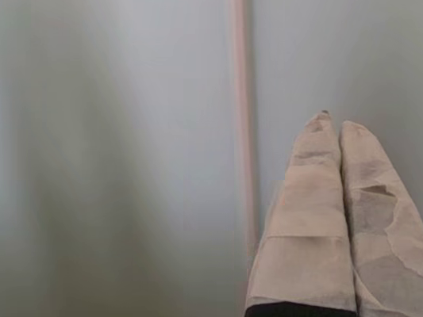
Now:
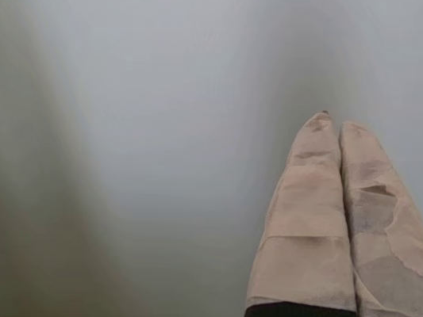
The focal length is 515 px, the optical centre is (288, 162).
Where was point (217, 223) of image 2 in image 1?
[51, 210]
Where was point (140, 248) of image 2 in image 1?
out of view
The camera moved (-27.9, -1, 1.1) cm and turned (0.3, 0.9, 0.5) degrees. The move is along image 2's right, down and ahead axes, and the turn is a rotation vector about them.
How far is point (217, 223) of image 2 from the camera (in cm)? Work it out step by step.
Same point in image 1: (51, 210)
Lens distortion: small
Corrected for the turn = (51, 210) rotated by (-0.3, -0.9, -0.5) degrees = (41, 215)
Disparity in x = 41 − 217 = -176 px
Pixels from centre = 41 − 288 = -247 px
Depth = (focal length × move right − pixels from centre × move ahead) / disparity = (515 × (-27.9) − (-247) × 1.1) / (-176) = (-14368.5 − (-271.7)) / (-176) = -14096.8 / (-176) = 80.1 cm
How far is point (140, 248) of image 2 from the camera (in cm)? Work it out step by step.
Same point in image 1: out of view, so can't triangulate
Depth ≈ 82.8 cm
